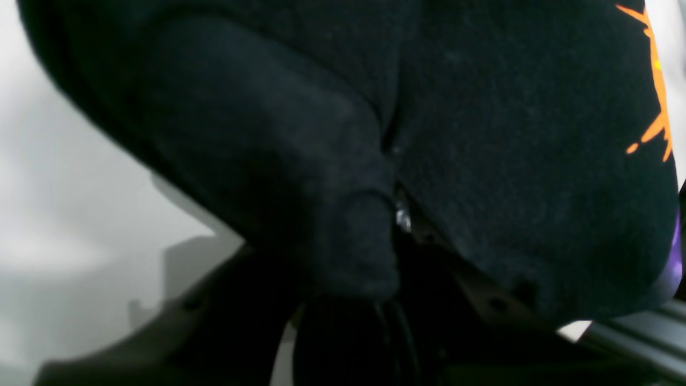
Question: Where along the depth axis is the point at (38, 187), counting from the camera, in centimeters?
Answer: 8.1 centimeters

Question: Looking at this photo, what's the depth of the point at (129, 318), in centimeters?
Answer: 9.6 centimeters

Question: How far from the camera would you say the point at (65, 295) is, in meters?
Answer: 0.089 meters

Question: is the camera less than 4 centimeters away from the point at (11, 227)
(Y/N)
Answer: N

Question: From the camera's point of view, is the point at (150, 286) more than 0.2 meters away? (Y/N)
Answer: N

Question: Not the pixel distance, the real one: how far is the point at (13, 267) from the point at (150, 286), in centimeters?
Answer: 3.6 centimeters

